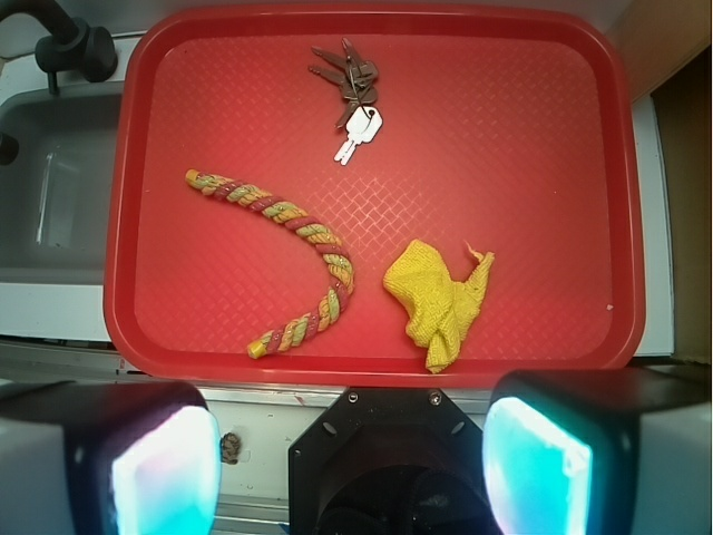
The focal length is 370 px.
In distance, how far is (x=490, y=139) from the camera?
294mm

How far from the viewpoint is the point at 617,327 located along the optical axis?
27.4 centimetres

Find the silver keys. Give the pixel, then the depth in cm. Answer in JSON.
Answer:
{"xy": [351, 89], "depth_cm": 29.9}

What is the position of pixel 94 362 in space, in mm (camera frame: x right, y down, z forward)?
(-207, 76, 299)

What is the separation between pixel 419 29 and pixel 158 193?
26.0 cm

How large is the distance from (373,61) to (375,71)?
0.50 inches

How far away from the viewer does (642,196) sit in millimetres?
295

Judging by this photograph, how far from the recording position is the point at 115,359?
0.298 metres

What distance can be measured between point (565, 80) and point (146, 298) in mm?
394

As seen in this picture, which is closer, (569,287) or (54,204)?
(569,287)

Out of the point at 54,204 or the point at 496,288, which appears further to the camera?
the point at 54,204

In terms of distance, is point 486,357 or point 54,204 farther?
point 54,204

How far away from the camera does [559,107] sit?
295 millimetres

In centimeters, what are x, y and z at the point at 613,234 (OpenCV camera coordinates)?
(22.1, -3.1, 28.2)

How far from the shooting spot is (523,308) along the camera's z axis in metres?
0.281

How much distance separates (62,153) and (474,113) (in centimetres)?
39.1

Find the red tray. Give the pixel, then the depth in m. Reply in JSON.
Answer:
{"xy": [535, 144], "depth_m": 0.293}

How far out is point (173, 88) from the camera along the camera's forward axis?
0.307 m

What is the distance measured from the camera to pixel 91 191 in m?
0.346
